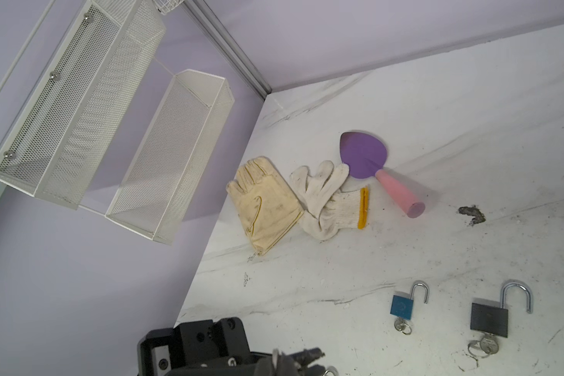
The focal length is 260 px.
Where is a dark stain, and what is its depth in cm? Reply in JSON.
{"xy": [473, 212], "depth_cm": 33.8}
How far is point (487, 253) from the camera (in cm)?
31.5
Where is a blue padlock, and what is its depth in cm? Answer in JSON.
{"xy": [402, 306], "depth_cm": 34.2}
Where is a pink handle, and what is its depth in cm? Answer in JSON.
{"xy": [399, 193], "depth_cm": 37.4}
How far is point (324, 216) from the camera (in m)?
0.463
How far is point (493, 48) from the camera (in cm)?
39.7
